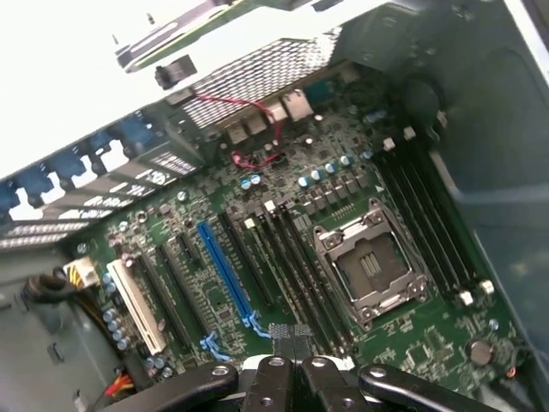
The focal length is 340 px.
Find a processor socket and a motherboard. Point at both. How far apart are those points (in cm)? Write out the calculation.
Processor socket: at (372, 265), depth ≈ 30.3 cm
Motherboard: at (338, 238), depth ≈ 30.0 cm
Difference across the image ≈ 4.0 cm
Depth difference = 30.3 - 30.0 = 0.3 cm
Total distance = sqrt(difference across the image^2 + depth difference^2) = sqrt(4.0^2 + 0.3^2) = 4.0 cm
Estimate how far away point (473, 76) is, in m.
0.213
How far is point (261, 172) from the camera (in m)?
0.304
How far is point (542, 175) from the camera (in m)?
0.199
